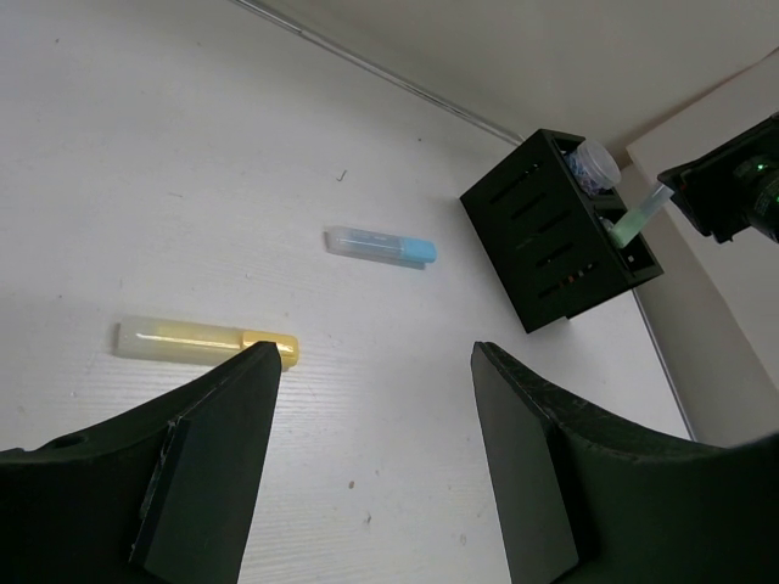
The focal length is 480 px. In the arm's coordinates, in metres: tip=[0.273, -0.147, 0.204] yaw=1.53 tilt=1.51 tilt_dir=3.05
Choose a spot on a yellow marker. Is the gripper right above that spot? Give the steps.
Yellow marker: pixel (155, 340)
Where the gripper would land: (197, 479)
Error right in the picture ≈ -0.045 m
Error up in the picture ≈ 0.076 m
Picture right, in the arm's axes = (cos(yaw), sin(yaw)) = (cos(1.53), sin(1.53)) = (0.041, 0.999)
Picture up, in the arm's axes = (-sin(yaw), cos(yaw)) = (-0.999, 0.041)
Move = error right × picture right + error up × picture up = -0.045 × (0.041, 0.999) + 0.076 × (-0.999, 0.041) = (-0.078, -0.042) m
Target = tip + move = (0.273, -0.147) + (-0.078, -0.042) = (0.195, -0.189) m
Length of the move = √((-0.078)² + (-0.042)²) = 0.089 m
Lined up (within 0.02 m)? 0.089 ≥ 0.02, so no
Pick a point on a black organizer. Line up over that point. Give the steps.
Black organizer: pixel (558, 264)
Where the gripper would land: (197, 479)
Error right in the picture ≈ 0.298 m
Error up in the picture ≈ 0.241 m
Picture right, in the arm's axes = (cos(yaw), sin(yaw)) = (cos(1.53), sin(1.53)) = (0.041, 0.999)
Picture up, in the arm's axes = (-sin(yaw), cos(yaw)) = (-0.999, 0.041)
Move = error right × picture right + error up × picture up = 0.298 × (0.041, 0.999) + 0.241 × (-0.999, 0.041) = (-0.229, 0.308) m
Target = tip + move = (0.273, -0.147) + (-0.229, 0.308) = (0.044, 0.161) m
Length of the move = √((-0.229)² + 0.308²) = 0.384 m
Lined up already (within 0.02 m)? 0.384 ≥ 0.02, so no
